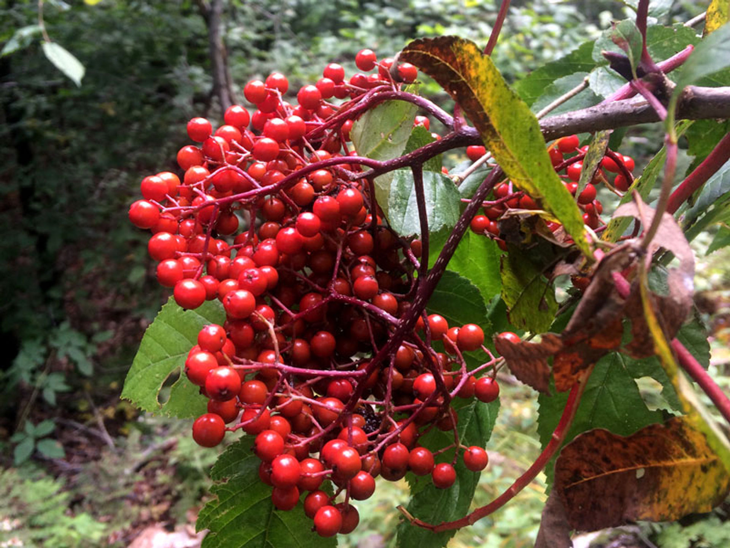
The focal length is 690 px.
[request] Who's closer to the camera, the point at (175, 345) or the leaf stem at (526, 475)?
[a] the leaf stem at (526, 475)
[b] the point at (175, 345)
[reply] a
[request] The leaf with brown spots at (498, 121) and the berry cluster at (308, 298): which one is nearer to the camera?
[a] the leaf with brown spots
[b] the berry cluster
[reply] a
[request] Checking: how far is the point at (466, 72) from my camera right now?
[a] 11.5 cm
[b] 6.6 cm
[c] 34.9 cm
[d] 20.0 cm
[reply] a
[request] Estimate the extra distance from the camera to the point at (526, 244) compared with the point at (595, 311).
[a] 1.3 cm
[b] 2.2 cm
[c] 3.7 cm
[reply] c
